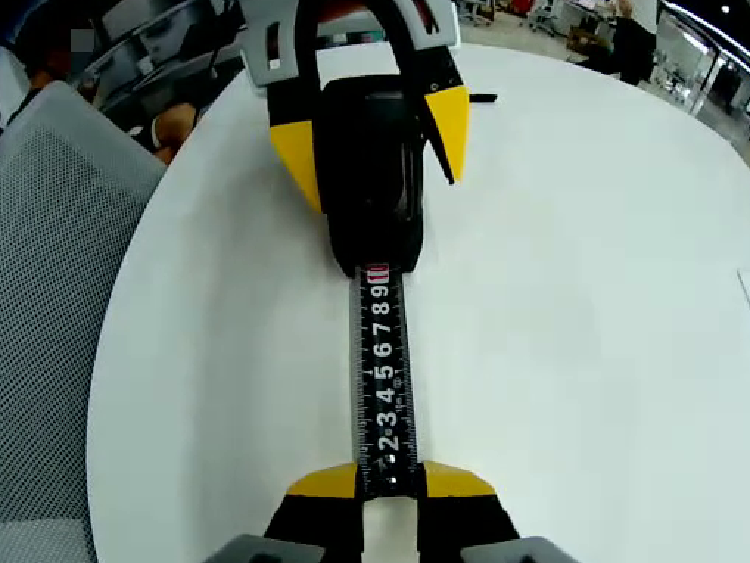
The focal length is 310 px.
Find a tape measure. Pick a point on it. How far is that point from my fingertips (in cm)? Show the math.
Where the fingertips would meet: at (402, 461), depth ~ 12.5 cm
Tape measure: at (386, 448), depth ~ 11.6 cm
Ahead = object depth - fingertip depth = 11.6 - 12.5 = -0.9 cm
Right of the fingertips ~ -0.7 cm
Down from the fingertips ~ -1.0 cm
Total distance = sqrt(ahead**2 + right**2 + down**2) = sqrt((-0.9)**2 + (-0.7)**2 + (-1.0)**2) = 1.5 cm
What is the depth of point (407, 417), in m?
0.12
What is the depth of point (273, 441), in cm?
12.8
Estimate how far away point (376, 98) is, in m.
0.10
